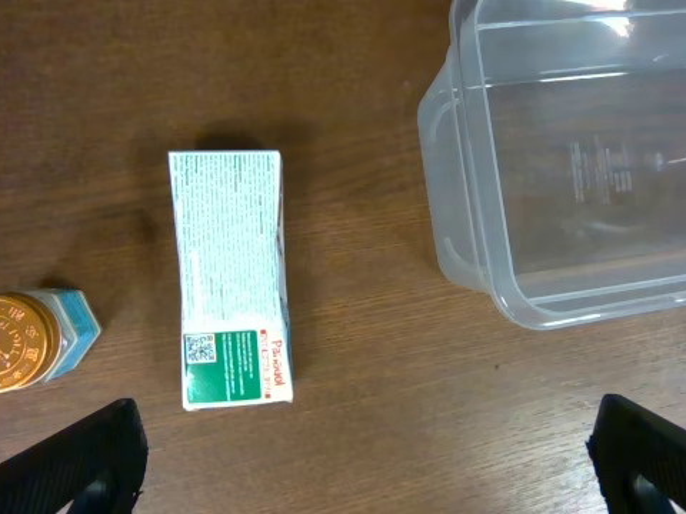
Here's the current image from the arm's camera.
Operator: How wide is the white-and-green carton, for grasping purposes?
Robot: roughly 47 millimetres
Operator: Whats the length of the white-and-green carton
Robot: 119 millimetres or so.
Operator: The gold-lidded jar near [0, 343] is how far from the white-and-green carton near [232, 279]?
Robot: Looks like 91 millimetres.
